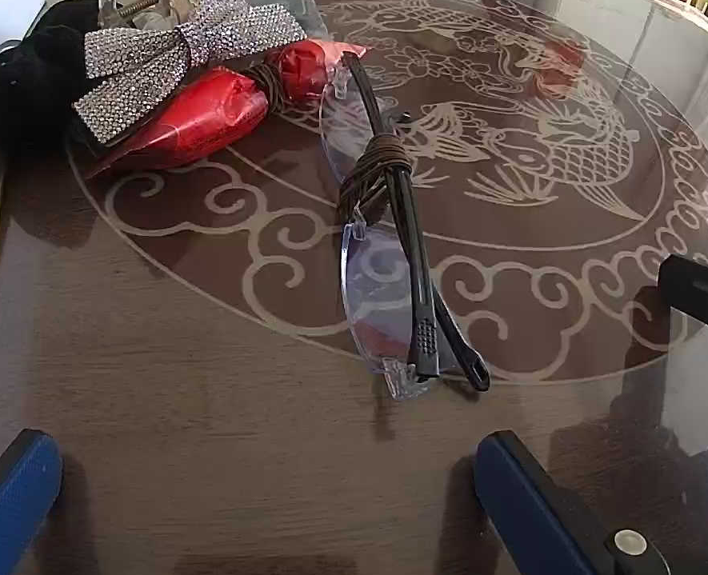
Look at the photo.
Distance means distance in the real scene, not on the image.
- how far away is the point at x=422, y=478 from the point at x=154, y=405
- roughly 2.8 inches
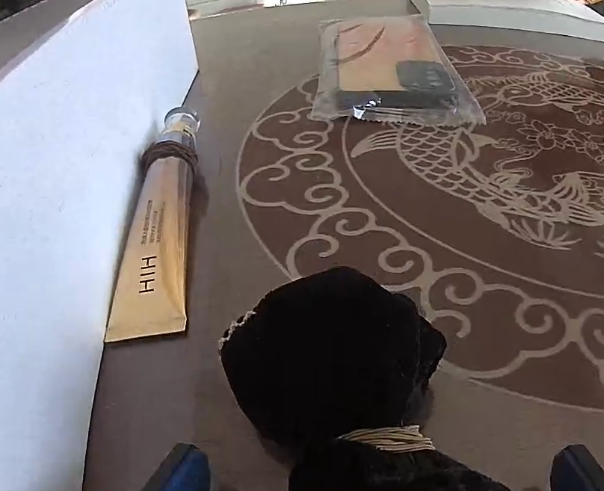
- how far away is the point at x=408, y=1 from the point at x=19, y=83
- roughly 19.0 inches
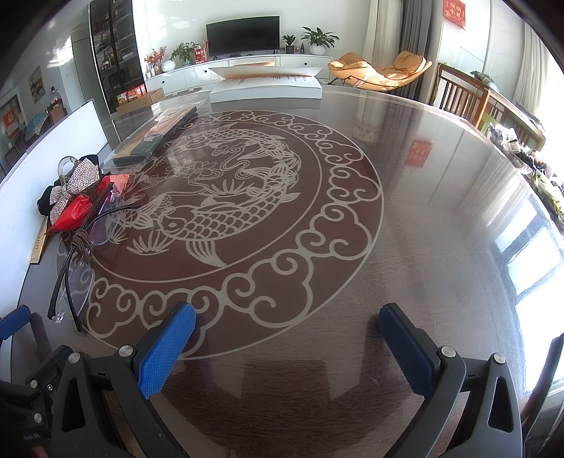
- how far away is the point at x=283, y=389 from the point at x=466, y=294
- roughly 5.8 inches
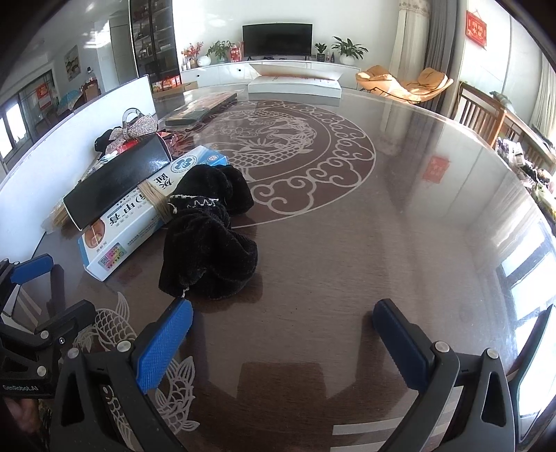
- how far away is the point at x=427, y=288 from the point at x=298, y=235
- roughly 4.1 inches
